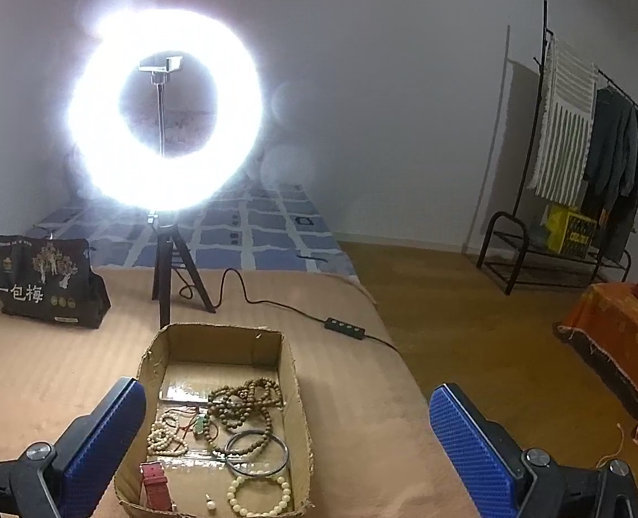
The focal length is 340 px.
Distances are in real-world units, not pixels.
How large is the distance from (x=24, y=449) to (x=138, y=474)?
15.8 centimetres

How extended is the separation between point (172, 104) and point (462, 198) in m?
1.720

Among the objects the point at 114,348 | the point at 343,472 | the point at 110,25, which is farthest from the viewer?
the point at 110,25

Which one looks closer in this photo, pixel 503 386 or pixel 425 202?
pixel 503 386

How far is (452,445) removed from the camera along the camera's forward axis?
0.090m

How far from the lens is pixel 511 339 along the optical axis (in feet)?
4.142

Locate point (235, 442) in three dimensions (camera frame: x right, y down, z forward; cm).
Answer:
(-8.9, 20.4, 33.4)

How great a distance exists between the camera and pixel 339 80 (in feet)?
5.190

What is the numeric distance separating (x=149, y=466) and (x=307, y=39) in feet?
5.836

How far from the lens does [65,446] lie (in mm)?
59

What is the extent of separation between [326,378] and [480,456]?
0.412m

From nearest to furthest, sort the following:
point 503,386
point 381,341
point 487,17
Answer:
1. point 381,341
2. point 503,386
3. point 487,17

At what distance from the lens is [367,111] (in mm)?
1677

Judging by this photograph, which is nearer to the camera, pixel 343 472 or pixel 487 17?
pixel 343 472

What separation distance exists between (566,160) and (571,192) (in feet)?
0.700

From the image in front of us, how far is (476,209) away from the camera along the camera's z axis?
204.6 centimetres

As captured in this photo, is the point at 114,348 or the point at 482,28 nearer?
the point at 114,348

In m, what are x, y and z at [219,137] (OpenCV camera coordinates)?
(-0.125, -0.159, 0.411)

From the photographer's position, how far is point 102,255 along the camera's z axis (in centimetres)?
70.5

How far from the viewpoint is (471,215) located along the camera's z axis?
2.060 metres

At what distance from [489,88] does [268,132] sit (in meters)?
1.365

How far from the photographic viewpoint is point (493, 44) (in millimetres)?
1604

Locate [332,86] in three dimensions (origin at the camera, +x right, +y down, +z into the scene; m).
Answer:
(0.087, -0.874, 1.591)
